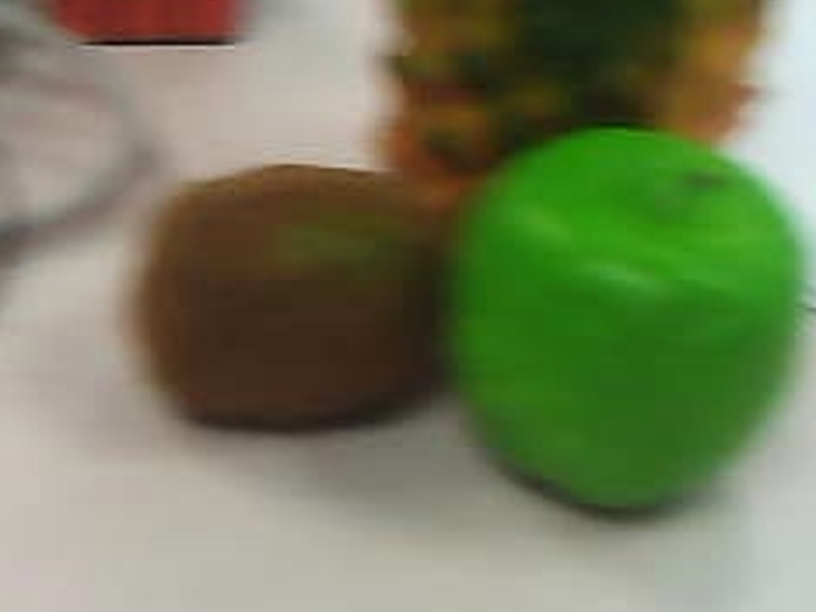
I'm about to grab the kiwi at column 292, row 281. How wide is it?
0.064 meters
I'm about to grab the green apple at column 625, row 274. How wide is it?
0.071 meters
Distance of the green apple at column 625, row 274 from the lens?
0.315 meters
